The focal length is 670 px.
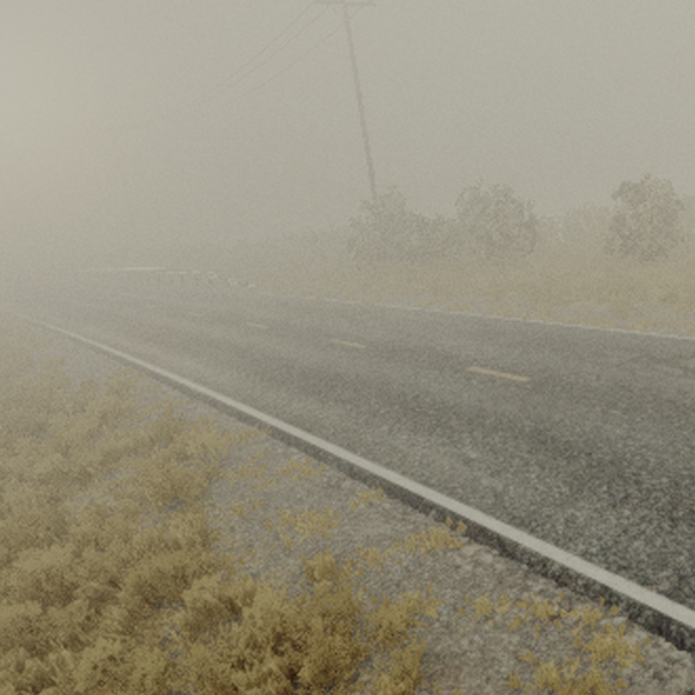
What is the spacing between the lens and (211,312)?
2761cm

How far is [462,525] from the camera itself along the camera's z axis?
7974 millimetres

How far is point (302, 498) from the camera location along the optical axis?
10151 mm

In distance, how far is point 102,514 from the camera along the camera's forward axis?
1100cm

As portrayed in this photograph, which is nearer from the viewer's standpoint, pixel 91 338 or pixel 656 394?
pixel 656 394

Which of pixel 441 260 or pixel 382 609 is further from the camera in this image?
pixel 441 260

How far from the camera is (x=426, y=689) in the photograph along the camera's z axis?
5780mm

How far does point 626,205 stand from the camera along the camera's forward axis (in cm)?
2129

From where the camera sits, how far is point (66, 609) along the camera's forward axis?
8.04 m

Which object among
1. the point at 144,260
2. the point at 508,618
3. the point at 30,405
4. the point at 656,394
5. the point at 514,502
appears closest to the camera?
the point at 508,618

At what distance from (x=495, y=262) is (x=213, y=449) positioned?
1726 cm

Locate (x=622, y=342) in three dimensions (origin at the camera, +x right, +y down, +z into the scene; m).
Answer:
(5.73, -0.11, 13.25)

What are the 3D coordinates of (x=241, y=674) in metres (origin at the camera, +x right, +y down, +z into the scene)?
(-0.91, 2.95, 6.27)

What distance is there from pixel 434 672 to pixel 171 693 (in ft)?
8.52

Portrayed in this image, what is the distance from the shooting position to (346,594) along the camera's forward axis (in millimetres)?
6551

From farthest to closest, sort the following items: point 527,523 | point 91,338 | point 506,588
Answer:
point 91,338 > point 527,523 > point 506,588

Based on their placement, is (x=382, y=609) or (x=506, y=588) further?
(x=506, y=588)

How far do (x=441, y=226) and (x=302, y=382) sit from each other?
636 inches

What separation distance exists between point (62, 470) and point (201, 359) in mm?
7017

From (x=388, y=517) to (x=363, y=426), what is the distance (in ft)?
10.1

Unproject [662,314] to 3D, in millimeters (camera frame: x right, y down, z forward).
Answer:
(7676, -796, 15348)

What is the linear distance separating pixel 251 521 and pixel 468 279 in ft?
52.8
